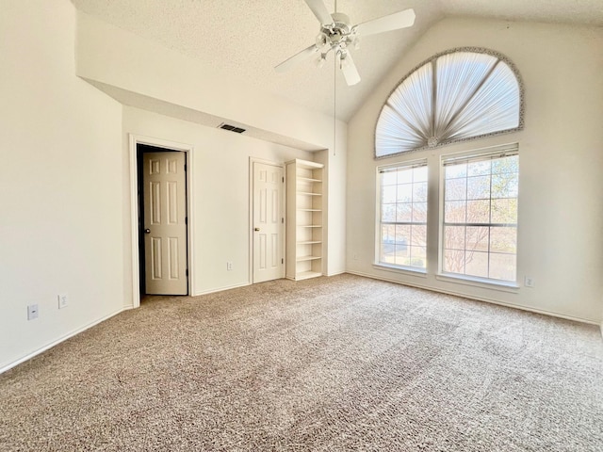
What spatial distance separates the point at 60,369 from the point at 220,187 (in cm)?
264

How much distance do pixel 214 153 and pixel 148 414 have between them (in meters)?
3.20

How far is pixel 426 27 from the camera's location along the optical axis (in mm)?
3734

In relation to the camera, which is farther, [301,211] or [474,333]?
[301,211]

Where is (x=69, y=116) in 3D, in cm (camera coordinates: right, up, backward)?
(-221, 104, -235)

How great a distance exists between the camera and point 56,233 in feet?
7.38

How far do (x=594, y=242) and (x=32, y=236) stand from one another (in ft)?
17.7

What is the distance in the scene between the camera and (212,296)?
358 cm

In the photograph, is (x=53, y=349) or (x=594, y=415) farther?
(x=53, y=349)

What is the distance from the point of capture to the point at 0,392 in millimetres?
1598

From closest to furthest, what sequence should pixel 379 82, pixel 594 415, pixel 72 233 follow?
pixel 594 415, pixel 72 233, pixel 379 82

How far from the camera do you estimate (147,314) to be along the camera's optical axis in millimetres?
2898

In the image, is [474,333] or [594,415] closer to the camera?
[594,415]

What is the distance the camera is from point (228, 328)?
2561 millimetres

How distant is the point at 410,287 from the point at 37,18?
5235 mm

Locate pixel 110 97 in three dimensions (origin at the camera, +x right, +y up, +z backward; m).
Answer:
(-2.16, 1.46, -2.81)

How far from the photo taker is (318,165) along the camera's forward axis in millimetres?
4758

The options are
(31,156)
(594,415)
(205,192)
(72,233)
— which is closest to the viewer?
(594,415)

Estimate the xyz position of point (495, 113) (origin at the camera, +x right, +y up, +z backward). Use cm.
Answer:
(256, 149, -328)

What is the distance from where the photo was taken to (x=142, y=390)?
5.30 ft

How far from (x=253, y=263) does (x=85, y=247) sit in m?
2.25

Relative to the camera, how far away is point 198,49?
9.83ft

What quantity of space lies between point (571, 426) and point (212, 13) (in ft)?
14.5
